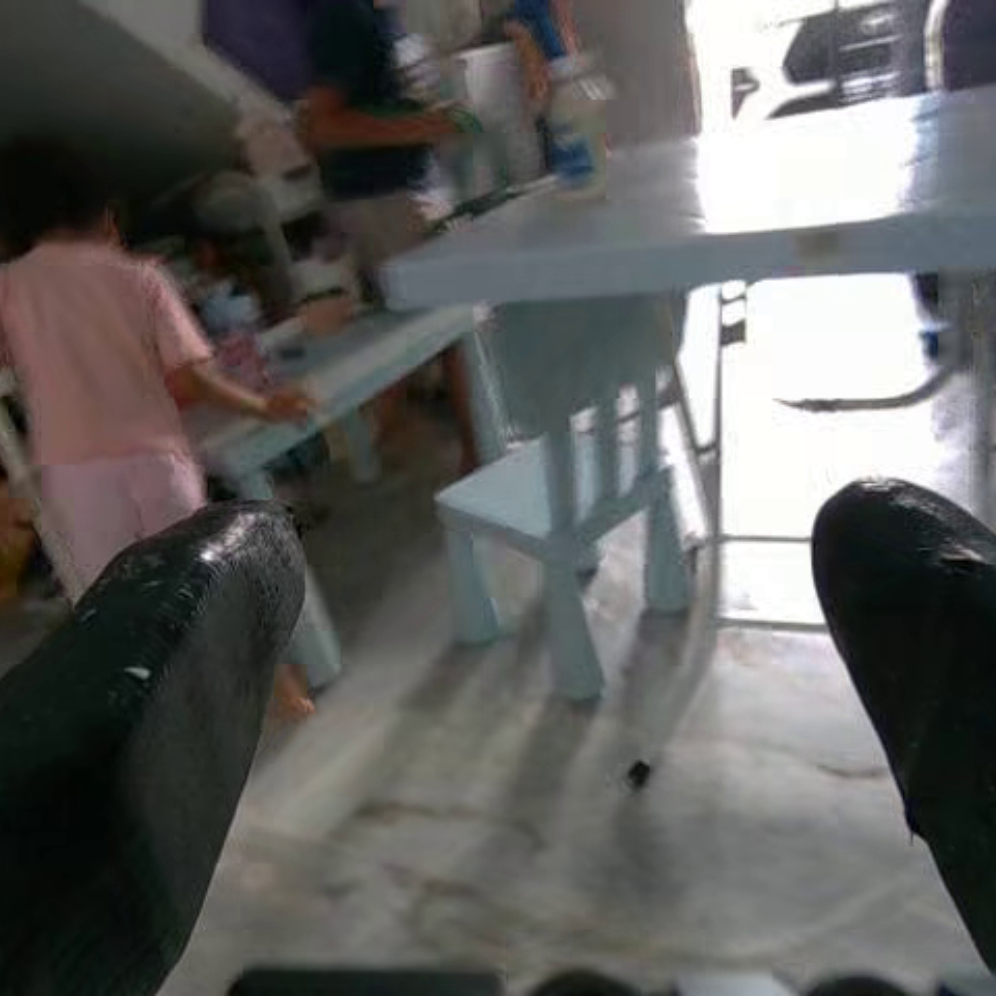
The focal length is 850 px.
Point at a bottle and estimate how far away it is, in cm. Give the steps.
Position in the image: (577, 123)
Endpoints: (548, 126), (604, 128)
Apparent span = sqrt((604 - 548)^2 + (128 - 126)^2) = 56 px
Actual span: about 5.8 cm
Depth = focal length * actual span / apparent span = 850 * 5.8 / 56 = 88.0 cm
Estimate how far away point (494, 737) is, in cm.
125.8
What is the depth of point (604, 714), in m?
1.250
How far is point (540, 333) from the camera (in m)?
1.019
